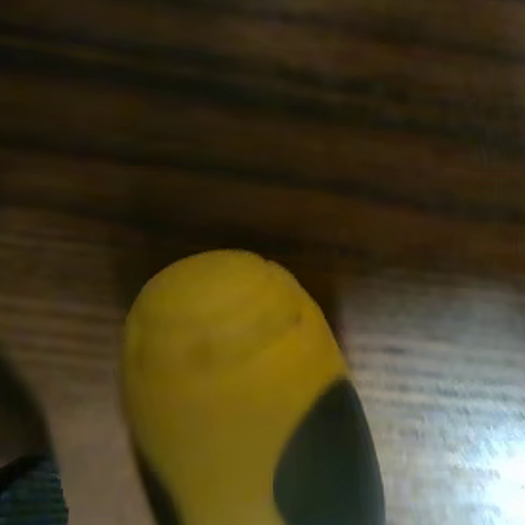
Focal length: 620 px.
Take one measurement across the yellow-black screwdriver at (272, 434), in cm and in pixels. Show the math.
Actual span ~ 2.7 cm
Edges: (143, 471), (361, 410)
Span in pixels = sqrt((361 - 143)**2 + (471 - 410)**2) = 226 px
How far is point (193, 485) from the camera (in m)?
0.067
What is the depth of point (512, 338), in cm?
9.5
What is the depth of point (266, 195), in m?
0.087
